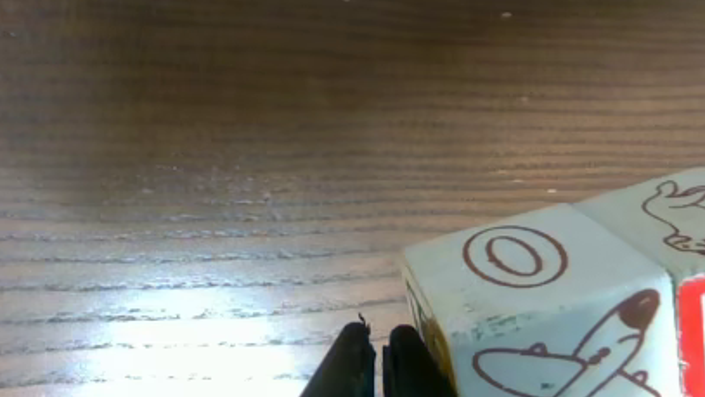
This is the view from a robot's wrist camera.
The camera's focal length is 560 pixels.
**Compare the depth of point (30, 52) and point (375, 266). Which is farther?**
Point (375, 266)

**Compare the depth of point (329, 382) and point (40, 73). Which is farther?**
Point (40, 73)

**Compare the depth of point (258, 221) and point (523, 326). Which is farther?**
Point (258, 221)

